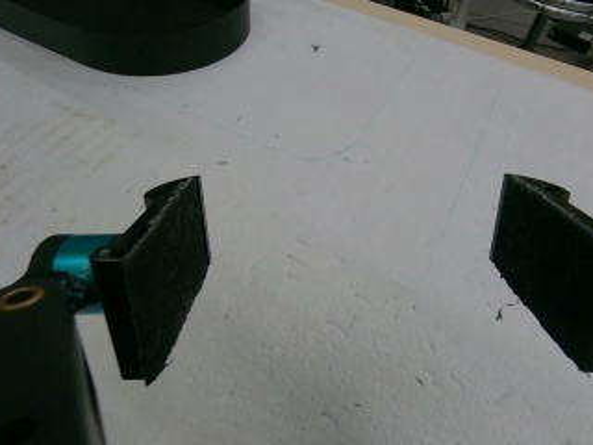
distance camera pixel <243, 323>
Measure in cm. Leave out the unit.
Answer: 17.8
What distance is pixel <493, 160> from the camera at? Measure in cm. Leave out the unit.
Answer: 25.0
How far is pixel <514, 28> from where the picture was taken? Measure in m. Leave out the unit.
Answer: 1.732
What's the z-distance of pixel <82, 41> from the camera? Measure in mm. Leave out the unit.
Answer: 278
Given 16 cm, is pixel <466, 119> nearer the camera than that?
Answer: No.
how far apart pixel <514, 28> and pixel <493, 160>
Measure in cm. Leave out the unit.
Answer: 189.4
